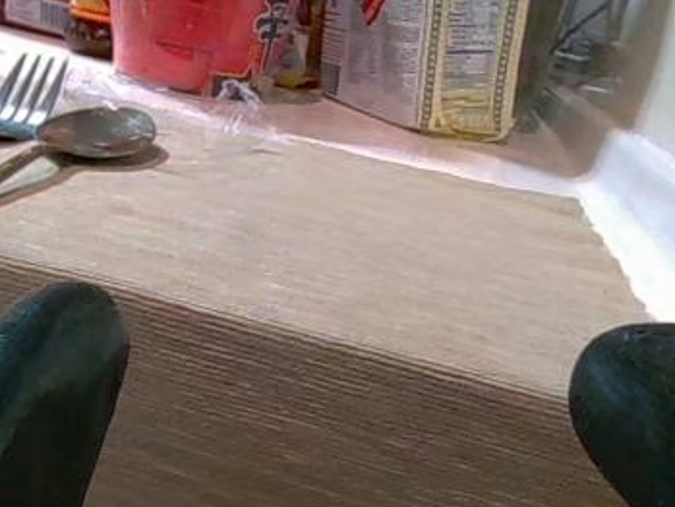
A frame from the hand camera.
what is distance of the spot at pixel (320, 347) to the camera
=> About 18.9 cm
the spot at pixel (409, 47) or the spot at pixel (45, 41) nearer to camera
=> The spot at pixel (409, 47)
Going by depth from the camera, is the spot at pixel (211, 283) the nearer one relative to the spot at pixel (552, 281)?
=> Yes
